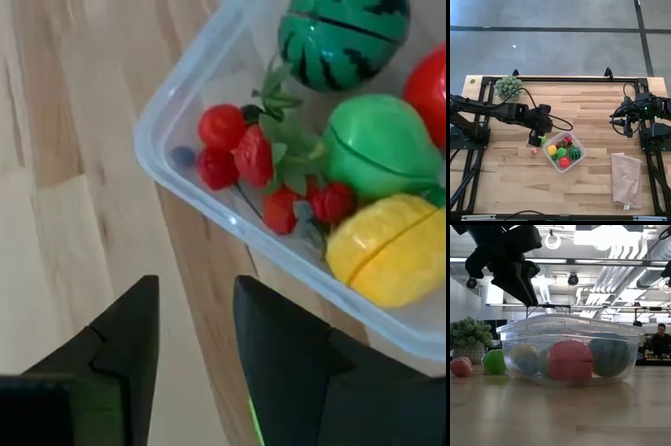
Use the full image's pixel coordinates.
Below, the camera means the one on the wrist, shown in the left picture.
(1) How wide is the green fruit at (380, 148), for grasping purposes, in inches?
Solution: Close to 1.8 inches.
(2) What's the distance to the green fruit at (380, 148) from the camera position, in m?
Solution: It's 0.184 metres away.
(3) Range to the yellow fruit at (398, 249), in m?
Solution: Depth: 0.172 metres.
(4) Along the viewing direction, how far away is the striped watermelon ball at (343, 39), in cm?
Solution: Somewhere near 18.7 centimetres.
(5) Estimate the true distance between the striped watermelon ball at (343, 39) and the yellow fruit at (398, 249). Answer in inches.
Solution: Close to 4.0 inches.
